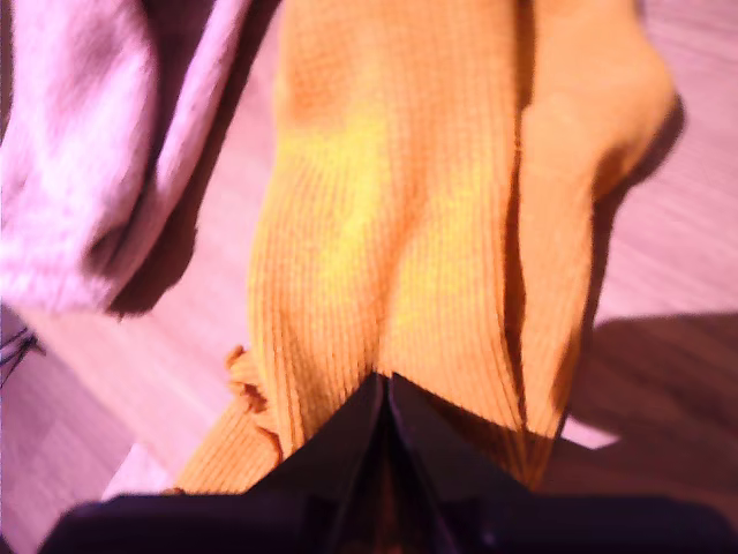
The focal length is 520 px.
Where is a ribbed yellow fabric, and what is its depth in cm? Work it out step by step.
Location: (454, 133)
Edge pixels: (266, 201), (590, 246)
Size in pixels = √((590 − 266)² + (246 − 201)²) = 327 px
Physical size ≈ 8.2 cm
Depth = focal length × physical size / size in pixels = 520 × 8.2 / 327 = 13.0 cm
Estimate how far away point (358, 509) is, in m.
0.089
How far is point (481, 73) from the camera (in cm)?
13.1
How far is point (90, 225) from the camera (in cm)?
14.8
